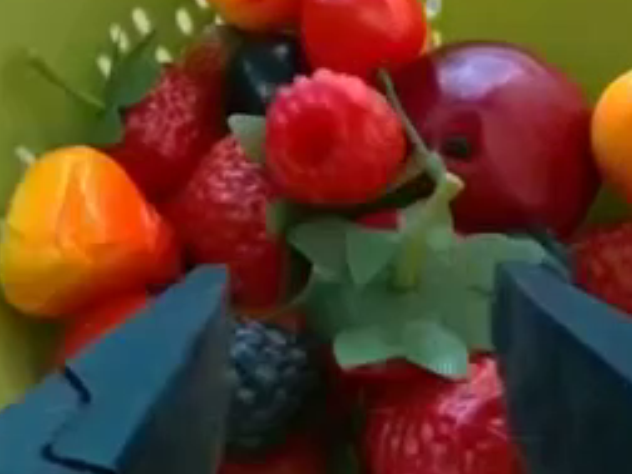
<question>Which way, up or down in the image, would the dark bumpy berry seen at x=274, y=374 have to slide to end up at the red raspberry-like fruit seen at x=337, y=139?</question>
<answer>up</answer>
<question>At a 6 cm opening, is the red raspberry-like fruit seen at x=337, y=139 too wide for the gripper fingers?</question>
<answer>no</answer>
